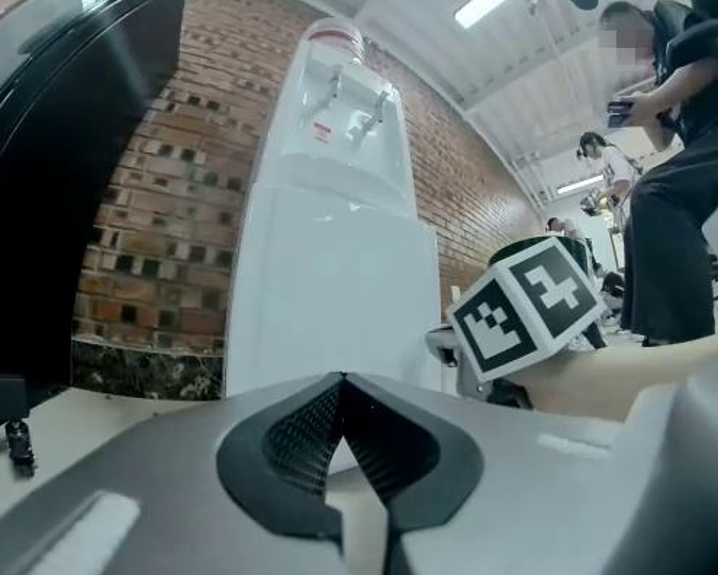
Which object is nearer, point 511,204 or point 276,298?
point 276,298

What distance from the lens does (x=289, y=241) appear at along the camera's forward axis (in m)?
0.249

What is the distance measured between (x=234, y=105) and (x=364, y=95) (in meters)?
0.523

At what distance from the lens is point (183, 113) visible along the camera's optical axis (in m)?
0.447

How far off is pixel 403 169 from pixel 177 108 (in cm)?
74.8

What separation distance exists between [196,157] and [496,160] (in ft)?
10.947

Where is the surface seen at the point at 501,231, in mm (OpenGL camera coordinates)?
(1396, 524, -1927)

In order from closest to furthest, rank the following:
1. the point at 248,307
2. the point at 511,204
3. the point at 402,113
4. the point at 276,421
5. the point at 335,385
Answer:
the point at 276,421 → the point at 335,385 → the point at 248,307 → the point at 402,113 → the point at 511,204

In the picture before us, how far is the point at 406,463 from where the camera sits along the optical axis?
71 mm

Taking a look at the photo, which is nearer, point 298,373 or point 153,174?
point 298,373

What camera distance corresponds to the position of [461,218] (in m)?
1.401

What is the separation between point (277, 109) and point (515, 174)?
4190mm

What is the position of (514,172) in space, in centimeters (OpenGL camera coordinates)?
(259.3, 183.8, -296.3)

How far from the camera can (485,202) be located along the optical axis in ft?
5.788

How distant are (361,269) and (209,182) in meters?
0.554

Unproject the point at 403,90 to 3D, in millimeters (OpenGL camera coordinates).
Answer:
(364, 1435, -1259)

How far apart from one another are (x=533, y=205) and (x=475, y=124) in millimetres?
2608

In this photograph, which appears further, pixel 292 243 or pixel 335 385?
pixel 292 243

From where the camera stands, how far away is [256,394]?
0.082 meters

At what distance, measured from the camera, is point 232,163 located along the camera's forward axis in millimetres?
550

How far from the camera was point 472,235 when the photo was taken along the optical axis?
1.464 meters

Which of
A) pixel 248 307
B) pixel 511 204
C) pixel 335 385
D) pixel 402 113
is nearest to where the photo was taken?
pixel 335 385

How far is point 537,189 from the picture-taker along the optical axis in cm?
341.2
